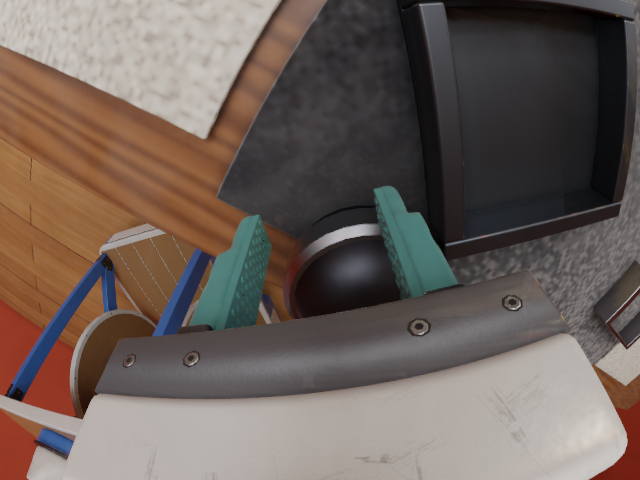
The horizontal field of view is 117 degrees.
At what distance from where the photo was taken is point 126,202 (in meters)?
0.192

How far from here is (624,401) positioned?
544 millimetres

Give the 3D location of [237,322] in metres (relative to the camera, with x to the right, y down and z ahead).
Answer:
(-0.028, 0.028, 0.100)

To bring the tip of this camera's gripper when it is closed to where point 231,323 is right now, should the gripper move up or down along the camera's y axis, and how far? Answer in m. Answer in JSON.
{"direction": "down", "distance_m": 0.037}

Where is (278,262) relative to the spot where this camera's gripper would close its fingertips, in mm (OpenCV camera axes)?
(-29, 26, 68)

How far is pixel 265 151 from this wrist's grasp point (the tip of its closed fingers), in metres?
0.052

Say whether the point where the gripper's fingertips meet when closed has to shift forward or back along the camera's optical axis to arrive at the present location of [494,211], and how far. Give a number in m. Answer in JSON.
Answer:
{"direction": "forward", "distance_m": 0.025}

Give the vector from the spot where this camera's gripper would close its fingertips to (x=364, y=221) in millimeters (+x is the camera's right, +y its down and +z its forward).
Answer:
(23, 1, 8)

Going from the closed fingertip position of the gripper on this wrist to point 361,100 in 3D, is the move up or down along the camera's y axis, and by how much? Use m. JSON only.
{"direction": "up", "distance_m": 0.063}

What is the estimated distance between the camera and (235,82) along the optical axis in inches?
6.03

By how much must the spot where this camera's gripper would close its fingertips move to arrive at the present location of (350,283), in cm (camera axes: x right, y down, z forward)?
(1.5, 3.2, 0.3)

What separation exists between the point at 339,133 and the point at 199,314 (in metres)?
0.117

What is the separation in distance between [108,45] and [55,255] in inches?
62.39

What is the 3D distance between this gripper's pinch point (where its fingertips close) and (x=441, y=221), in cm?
6.6

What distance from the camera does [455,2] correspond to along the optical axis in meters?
0.103

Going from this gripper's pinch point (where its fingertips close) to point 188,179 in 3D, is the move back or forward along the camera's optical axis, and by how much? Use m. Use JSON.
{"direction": "forward", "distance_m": 0.032}

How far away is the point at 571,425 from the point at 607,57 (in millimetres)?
215

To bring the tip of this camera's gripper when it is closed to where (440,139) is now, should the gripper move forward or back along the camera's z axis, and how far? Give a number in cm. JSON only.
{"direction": "back", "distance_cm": 2.0}

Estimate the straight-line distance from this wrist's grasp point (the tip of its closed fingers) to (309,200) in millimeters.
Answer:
36

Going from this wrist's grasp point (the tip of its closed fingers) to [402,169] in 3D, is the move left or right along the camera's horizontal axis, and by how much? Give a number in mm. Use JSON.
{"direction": "right", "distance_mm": 48}
